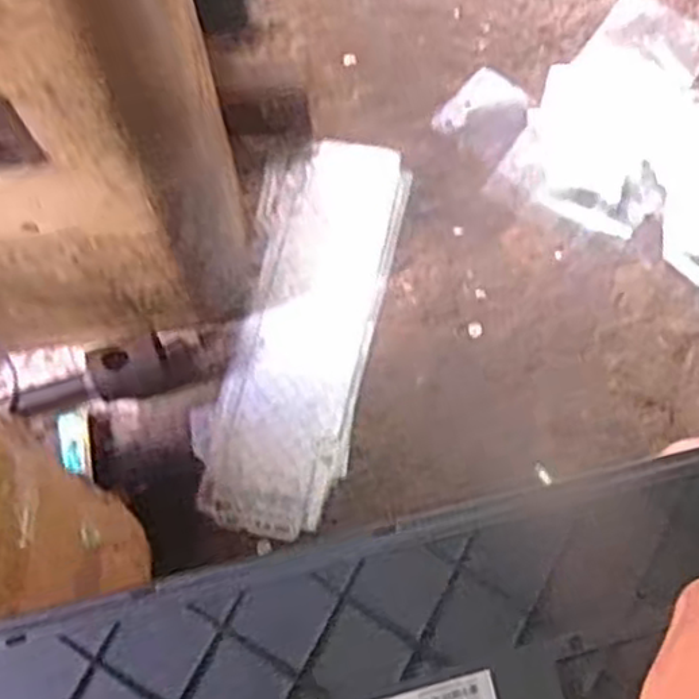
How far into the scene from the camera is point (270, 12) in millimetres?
1153

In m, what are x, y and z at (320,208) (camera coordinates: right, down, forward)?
(-0.026, -0.159, 1.038)

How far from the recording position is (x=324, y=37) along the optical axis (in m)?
1.132

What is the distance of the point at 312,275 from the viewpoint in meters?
1.002

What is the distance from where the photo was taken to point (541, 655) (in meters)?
0.376

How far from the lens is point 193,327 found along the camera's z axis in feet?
3.223

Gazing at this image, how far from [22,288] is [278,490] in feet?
0.966

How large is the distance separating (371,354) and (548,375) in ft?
0.633

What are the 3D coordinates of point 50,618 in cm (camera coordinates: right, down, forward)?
(-12.5, 11.8, 39.9)

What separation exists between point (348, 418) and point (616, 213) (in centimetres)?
39.5

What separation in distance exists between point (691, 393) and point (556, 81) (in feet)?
1.433

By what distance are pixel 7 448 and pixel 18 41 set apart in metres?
0.244

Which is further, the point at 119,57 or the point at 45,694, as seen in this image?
the point at 119,57

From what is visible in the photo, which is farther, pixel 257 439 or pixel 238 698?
pixel 257 439

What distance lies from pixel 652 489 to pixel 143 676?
24.1 centimetres

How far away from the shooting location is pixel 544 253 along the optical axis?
0.985 m

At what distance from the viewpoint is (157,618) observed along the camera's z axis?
1.291 ft

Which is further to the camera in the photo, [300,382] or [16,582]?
[300,382]

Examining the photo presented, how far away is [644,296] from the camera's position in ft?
3.140

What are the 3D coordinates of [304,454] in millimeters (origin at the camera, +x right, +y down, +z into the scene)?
(-41, 110, 912)

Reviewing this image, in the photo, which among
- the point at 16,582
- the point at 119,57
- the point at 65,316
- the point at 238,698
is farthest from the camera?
the point at 65,316

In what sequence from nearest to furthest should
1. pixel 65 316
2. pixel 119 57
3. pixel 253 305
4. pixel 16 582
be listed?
pixel 16 582
pixel 119 57
pixel 65 316
pixel 253 305

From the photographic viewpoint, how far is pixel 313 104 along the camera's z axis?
1.093m
